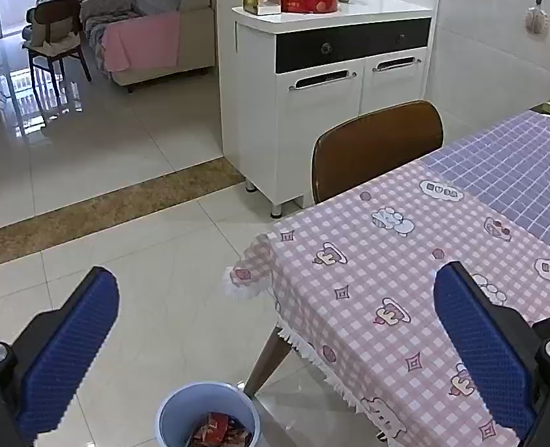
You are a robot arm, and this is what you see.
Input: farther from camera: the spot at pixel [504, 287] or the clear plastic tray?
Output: I can't see the clear plastic tray here.
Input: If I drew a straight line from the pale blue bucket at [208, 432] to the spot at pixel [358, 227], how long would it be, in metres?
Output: around 0.713 m
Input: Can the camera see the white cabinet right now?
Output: yes
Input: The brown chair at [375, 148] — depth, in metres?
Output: around 0.869 m
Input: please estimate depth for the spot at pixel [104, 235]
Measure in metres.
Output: around 1.686 m
